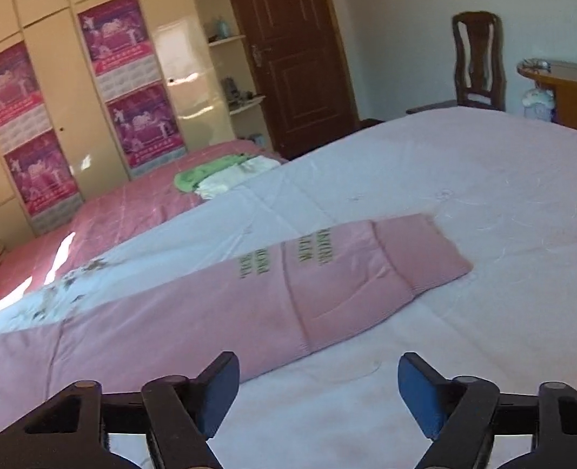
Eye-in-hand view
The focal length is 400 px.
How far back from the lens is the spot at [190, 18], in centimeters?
225.5 centimetres.
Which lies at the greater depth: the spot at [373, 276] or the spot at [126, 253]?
The spot at [126, 253].
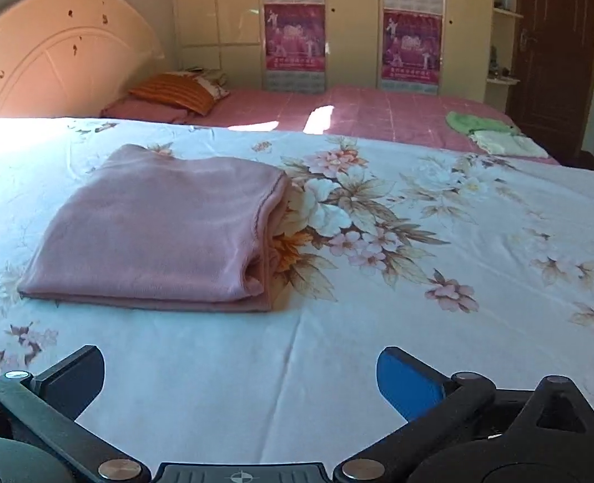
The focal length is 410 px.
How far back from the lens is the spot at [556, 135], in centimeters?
300.3 centimetres.
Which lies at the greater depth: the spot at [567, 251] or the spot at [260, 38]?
The spot at [260, 38].
